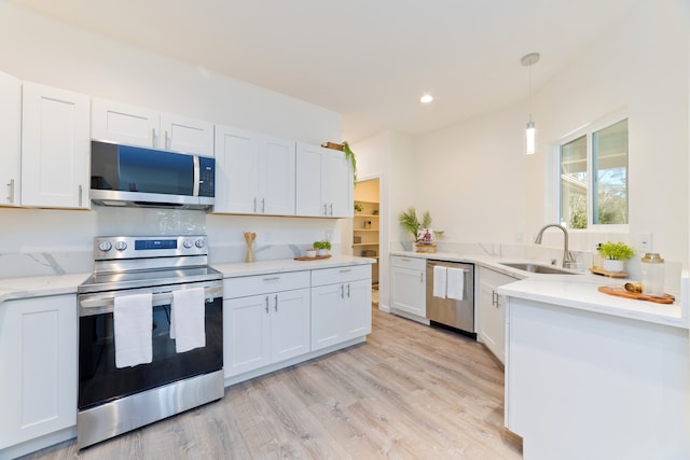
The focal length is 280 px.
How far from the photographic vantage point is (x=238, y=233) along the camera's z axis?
271 cm

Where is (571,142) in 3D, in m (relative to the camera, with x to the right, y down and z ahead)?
(2.27, -0.87, 2.78)

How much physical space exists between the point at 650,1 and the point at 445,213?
2.68 meters

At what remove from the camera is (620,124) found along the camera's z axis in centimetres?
216

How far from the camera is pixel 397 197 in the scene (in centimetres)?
420

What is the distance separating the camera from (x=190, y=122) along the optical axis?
2.22m

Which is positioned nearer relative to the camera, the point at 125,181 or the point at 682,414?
the point at 682,414

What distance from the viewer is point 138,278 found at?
70.1 inches

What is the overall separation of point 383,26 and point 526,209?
99.7 inches

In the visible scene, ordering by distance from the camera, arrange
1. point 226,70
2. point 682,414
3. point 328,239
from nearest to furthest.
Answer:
point 682,414, point 226,70, point 328,239

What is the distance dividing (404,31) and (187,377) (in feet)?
9.64

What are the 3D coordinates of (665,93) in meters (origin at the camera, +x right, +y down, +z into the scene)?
(1.84, -0.79, 1.59)

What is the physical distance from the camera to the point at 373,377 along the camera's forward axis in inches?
91.6

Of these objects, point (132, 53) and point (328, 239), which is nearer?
point (132, 53)

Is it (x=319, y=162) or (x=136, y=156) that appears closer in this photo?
(x=136, y=156)

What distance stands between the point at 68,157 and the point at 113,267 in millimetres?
801

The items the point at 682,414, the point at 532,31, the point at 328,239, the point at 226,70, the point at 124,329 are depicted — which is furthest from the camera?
the point at 328,239

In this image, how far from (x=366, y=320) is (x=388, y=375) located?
68 centimetres

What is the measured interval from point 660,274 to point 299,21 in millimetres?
2620

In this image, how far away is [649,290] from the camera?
1.36m

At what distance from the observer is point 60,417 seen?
1530 mm

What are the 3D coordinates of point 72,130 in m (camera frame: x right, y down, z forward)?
(-1.75, -0.64, 1.78)

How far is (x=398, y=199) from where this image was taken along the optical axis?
4207mm
